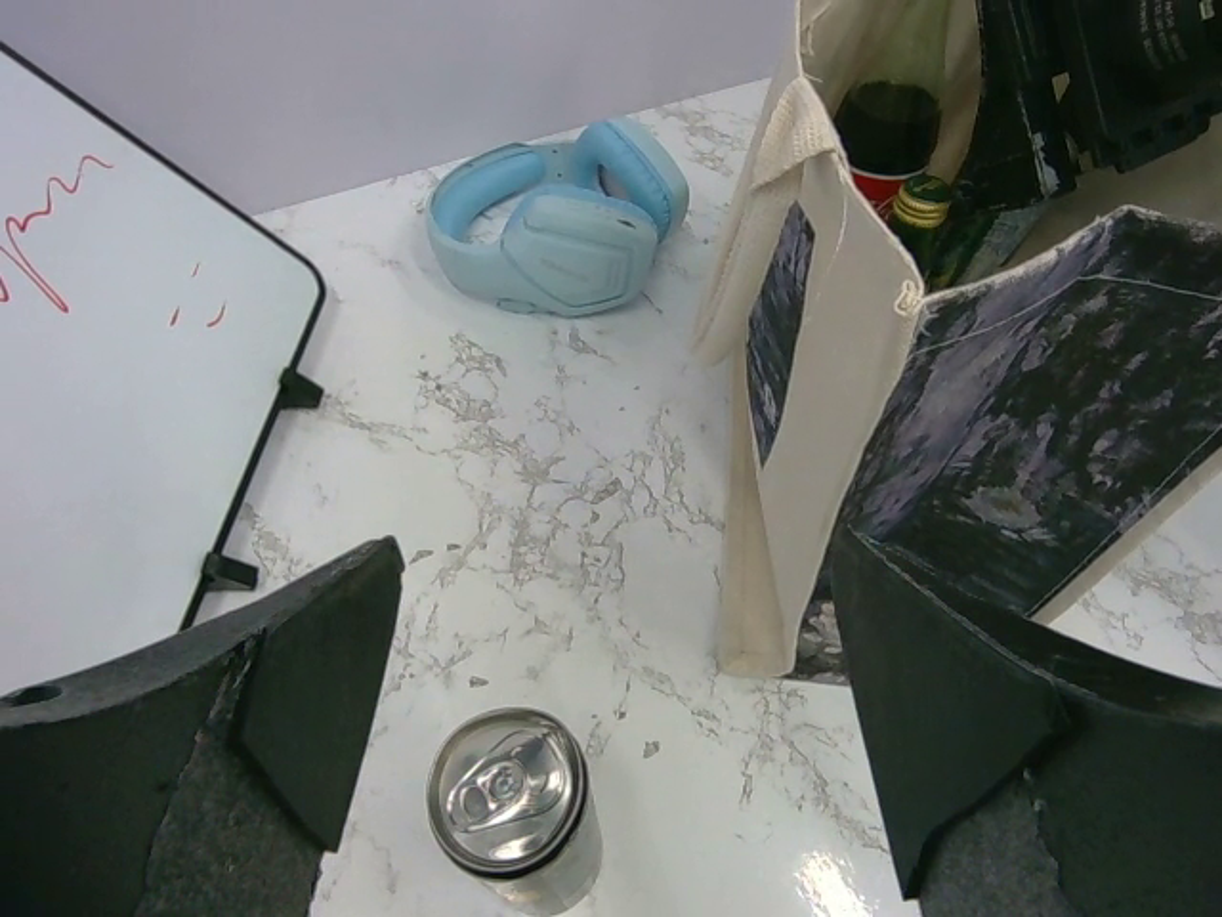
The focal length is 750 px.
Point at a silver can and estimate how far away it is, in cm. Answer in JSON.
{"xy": [510, 801], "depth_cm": 25.4}
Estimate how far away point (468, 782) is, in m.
0.257
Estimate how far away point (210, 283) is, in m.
0.494
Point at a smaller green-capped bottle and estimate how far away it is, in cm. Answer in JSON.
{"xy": [923, 201], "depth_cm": 38.5}
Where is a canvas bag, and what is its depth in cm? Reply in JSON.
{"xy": [863, 297], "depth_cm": 21.2}
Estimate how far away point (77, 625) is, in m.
0.375
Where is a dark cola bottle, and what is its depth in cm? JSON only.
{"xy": [888, 119], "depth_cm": 40.6}
